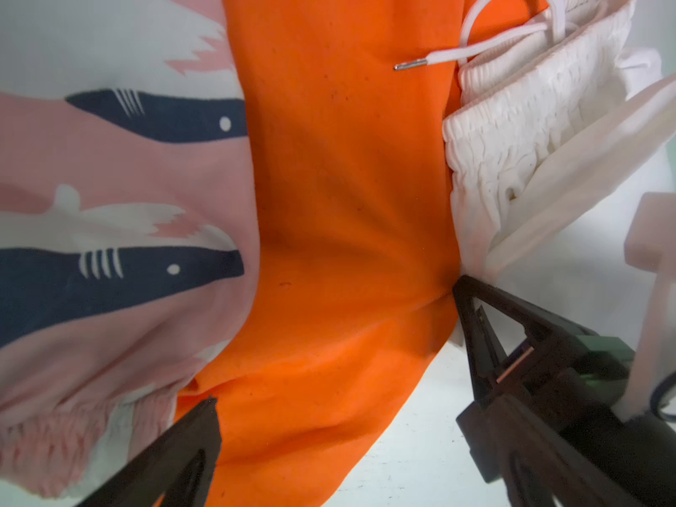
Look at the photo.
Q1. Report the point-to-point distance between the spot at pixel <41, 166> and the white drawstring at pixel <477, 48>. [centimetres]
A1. 21.4 centimetres

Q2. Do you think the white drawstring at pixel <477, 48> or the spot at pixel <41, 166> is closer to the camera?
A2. the spot at pixel <41, 166>

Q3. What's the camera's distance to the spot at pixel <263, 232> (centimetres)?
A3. 14.7 centimetres

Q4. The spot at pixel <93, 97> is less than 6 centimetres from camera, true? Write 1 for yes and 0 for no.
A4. 0

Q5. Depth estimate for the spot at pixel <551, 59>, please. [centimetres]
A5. 15.6 centimetres

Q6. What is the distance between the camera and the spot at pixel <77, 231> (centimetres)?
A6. 11.3 centimetres

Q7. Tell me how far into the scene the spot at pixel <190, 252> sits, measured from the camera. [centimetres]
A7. 12.4 centimetres

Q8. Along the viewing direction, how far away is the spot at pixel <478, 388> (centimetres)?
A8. 16.2 centimetres

